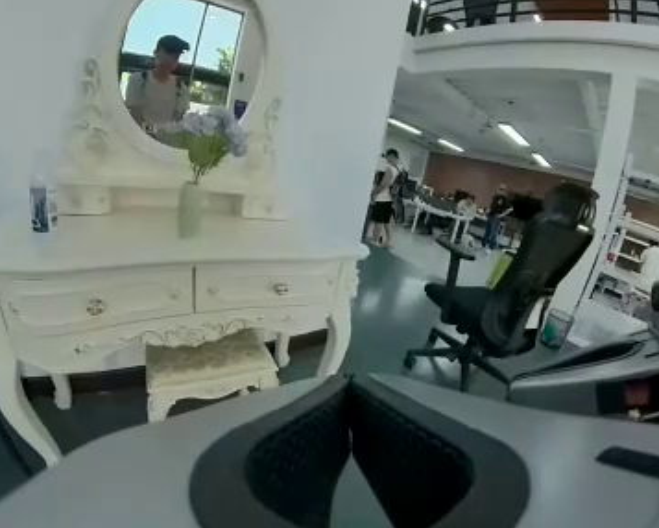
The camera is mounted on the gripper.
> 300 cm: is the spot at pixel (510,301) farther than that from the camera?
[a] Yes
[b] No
b
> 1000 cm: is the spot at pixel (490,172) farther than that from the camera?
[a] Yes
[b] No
b
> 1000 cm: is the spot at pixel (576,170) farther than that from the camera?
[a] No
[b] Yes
a
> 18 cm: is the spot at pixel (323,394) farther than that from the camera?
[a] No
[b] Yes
a
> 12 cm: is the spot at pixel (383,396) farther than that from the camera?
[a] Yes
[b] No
b
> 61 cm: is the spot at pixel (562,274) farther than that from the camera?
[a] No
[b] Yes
b
